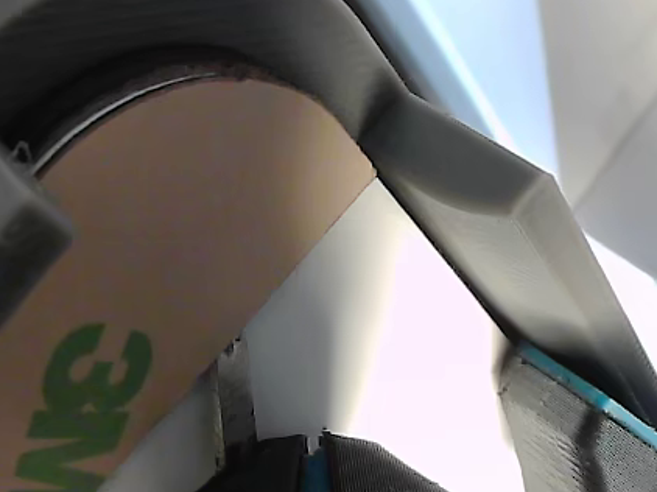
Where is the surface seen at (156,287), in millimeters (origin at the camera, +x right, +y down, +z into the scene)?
(-16, 4, 99)

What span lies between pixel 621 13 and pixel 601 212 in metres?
0.063

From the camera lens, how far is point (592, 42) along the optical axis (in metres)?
0.289

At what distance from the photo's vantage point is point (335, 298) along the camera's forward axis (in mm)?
119

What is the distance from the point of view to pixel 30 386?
9.4 centimetres

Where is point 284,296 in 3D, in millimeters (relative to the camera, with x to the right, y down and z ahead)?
(-5, 5, 113)

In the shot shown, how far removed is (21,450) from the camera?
0.096 m

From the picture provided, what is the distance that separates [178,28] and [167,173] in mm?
13

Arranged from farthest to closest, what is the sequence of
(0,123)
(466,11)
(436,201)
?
(466,11)
(436,201)
(0,123)

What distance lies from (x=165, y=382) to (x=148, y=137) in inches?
1.10

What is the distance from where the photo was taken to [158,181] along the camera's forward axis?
0.093m

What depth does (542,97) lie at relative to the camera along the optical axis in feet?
0.942

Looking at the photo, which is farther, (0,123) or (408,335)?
(408,335)

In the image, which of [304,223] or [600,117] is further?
[600,117]

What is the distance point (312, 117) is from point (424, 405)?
0.053 meters

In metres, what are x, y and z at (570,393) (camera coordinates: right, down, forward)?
(0.029, 0.018, 0.127)

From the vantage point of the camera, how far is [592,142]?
12.30 inches

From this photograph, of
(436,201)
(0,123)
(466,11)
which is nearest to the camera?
(0,123)

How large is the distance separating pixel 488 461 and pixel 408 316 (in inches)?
1.65

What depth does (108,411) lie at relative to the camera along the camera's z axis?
4.02 inches

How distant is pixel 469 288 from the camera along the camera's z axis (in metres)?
0.137

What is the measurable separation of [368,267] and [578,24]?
18.5cm

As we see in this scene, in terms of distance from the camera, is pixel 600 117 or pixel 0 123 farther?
pixel 600 117
